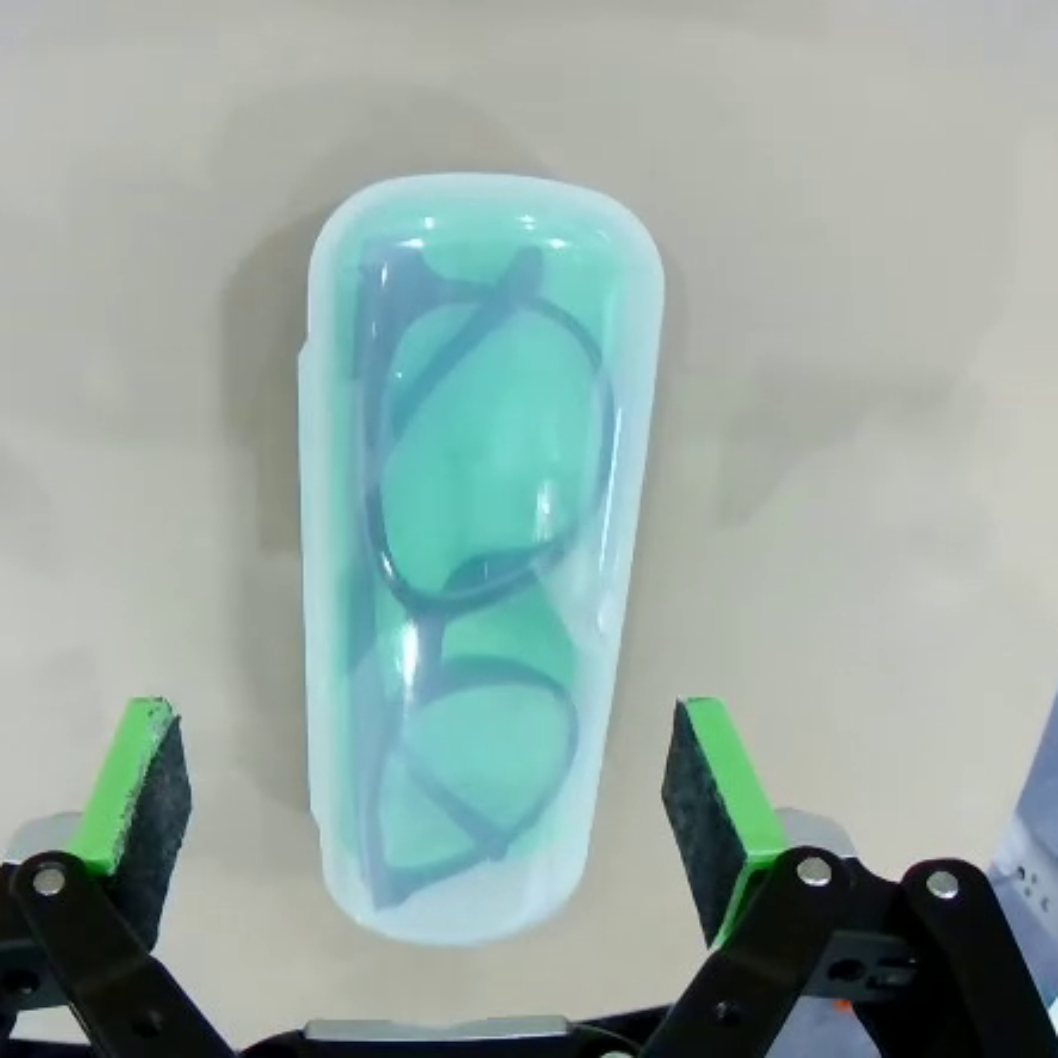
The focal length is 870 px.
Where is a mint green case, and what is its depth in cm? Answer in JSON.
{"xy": [483, 306], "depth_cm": 14.3}
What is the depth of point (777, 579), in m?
0.20
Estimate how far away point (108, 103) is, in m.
0.14
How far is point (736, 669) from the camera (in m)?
0.20
